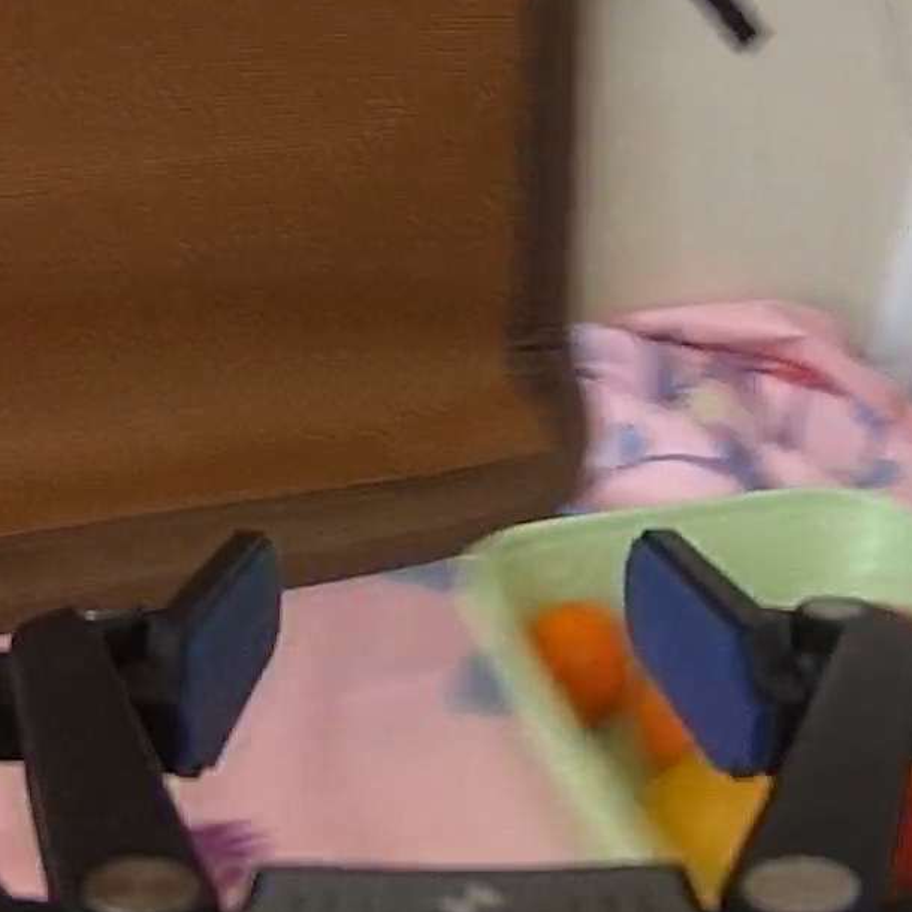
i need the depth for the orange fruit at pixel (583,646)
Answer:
0.302m.
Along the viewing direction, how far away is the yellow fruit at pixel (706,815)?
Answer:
0.227m.
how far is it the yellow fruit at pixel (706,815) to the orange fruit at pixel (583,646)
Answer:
0.080m.
